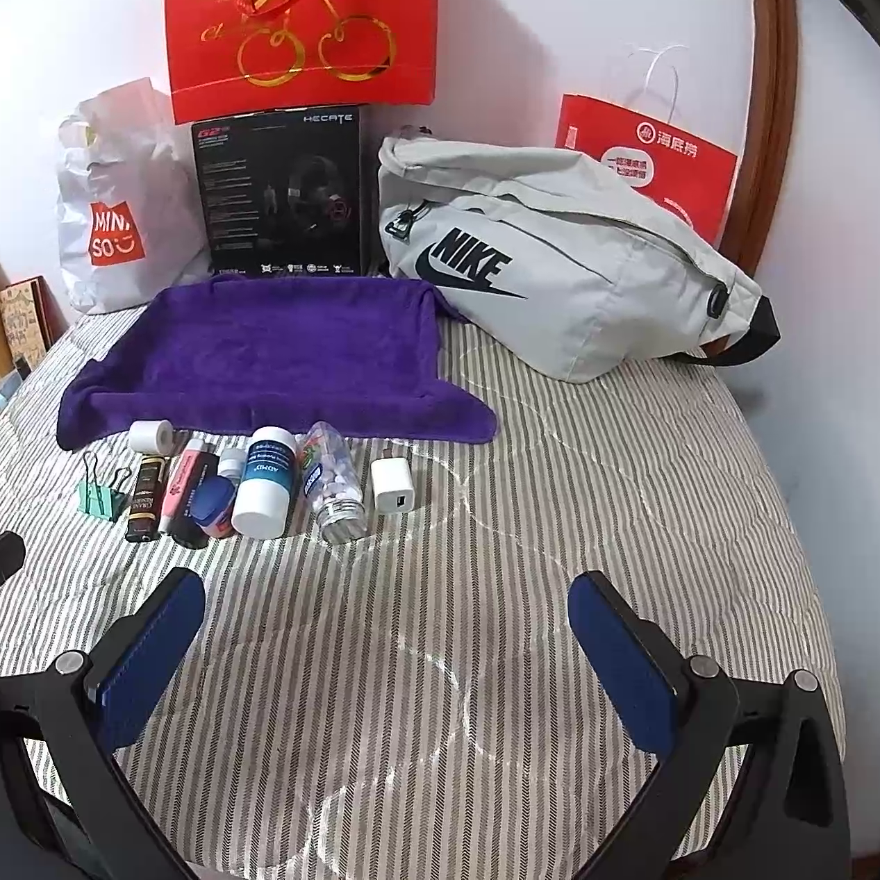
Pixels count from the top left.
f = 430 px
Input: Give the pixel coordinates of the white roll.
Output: (150, 435)
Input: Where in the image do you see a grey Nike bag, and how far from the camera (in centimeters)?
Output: (552, 262), 33.0 centimetres
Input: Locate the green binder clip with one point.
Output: (99, 496)
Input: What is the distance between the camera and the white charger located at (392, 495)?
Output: Looks like 28.0 centimetres.
